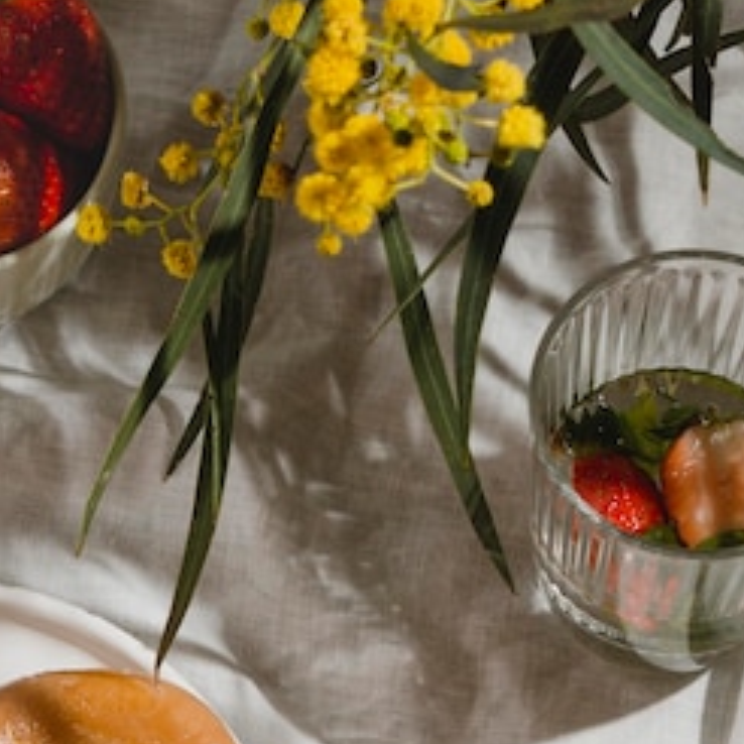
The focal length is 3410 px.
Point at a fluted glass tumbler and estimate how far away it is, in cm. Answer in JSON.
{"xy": [703, 343], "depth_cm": 87.8}
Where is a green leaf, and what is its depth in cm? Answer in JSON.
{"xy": [437, 385], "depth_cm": 75.0}
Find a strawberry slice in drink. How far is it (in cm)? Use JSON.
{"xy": [724, 482], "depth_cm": 84.3}
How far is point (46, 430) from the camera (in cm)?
87.9
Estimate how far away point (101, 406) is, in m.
0.88
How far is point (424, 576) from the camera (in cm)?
87.4
